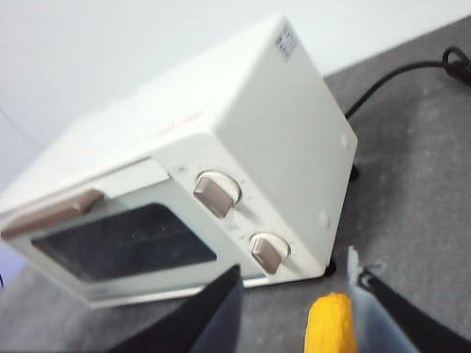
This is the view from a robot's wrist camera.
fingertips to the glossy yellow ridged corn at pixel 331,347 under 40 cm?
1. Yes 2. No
1
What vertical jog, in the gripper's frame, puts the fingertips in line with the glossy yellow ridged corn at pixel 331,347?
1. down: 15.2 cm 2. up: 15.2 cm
1
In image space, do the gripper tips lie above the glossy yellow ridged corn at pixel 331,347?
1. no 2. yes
2
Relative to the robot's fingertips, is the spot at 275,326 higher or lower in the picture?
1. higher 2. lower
2
